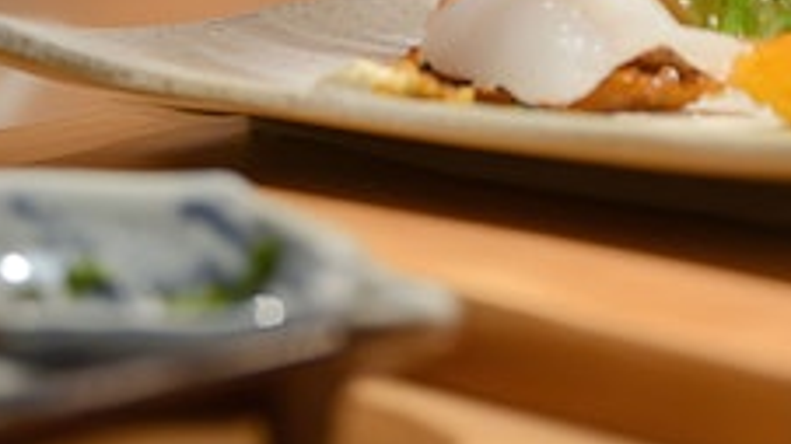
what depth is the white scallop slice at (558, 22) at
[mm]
756
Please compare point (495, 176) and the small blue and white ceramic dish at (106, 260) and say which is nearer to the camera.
small blue and white ceramic dish at (106, 260)
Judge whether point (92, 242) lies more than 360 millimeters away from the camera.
Yes.
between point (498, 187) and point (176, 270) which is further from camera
point (498, 187)
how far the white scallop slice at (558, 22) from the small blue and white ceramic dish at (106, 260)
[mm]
158
